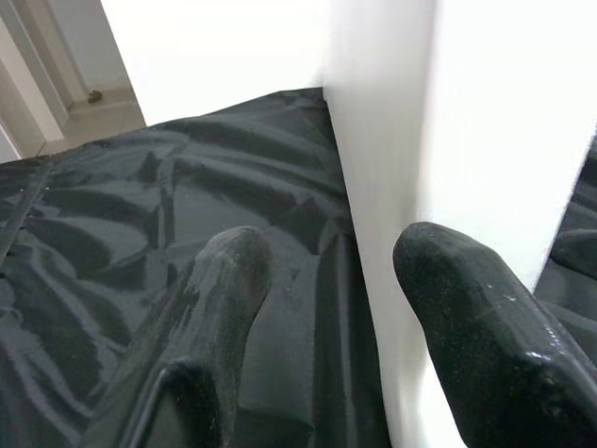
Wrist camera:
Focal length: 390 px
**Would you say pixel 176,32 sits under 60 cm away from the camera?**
Yes

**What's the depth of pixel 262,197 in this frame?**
Approx. 35.4 cm

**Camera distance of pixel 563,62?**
Approx. 8.1 cm

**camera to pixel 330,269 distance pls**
Approx. 27.0 cm

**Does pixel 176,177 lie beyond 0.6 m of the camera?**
No

